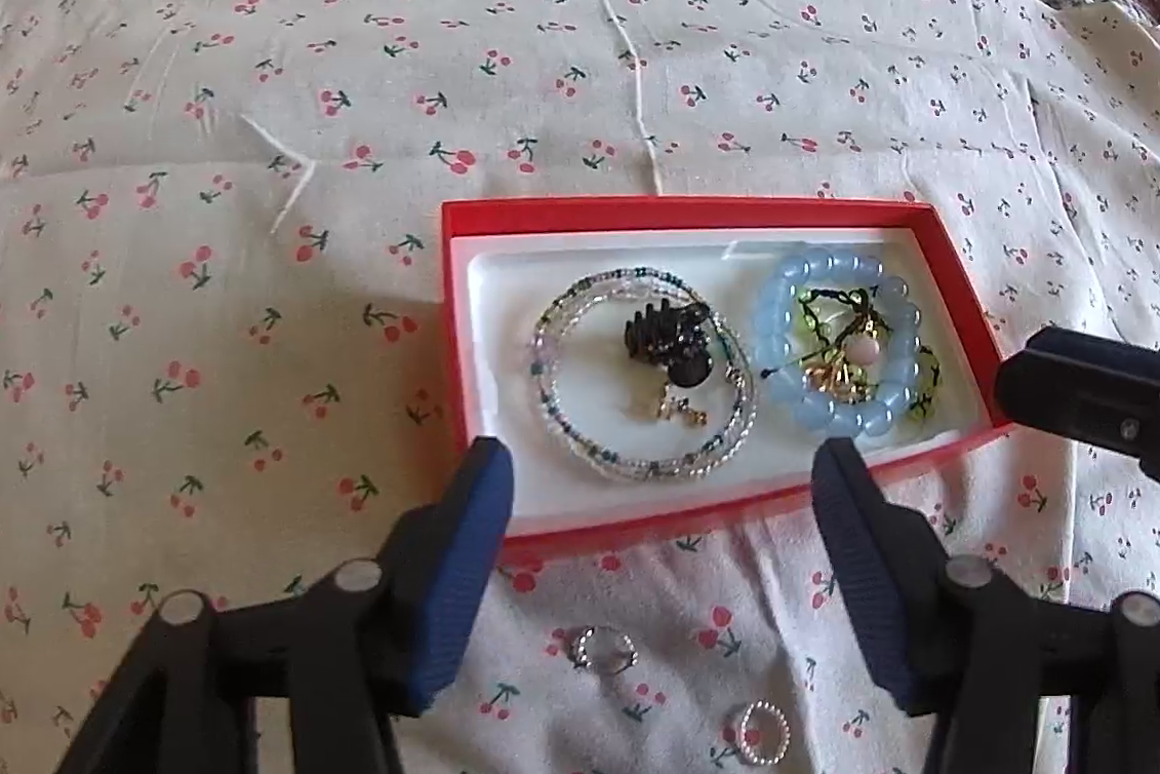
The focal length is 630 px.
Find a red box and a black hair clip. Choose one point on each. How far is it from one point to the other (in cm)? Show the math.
Red box: at (482, 219), depth ≈ 17.0 cm
Black hair clip: at (671, 335), depth ≈ 17.3 cm
Difference in the image plane ≈ 6.1 cm
Depth difference = 17.3 − 17.0 = 0.3 cm
Straight-line distance = √(difference in the image plane² + depth difference²) = √(6.1² + 0.3²) = 6.1 cm
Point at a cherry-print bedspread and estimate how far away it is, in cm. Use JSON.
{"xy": [163, 172], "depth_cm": 18.6}
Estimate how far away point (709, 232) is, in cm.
20.1
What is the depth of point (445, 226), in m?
0.159
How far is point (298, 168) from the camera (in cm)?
20.4
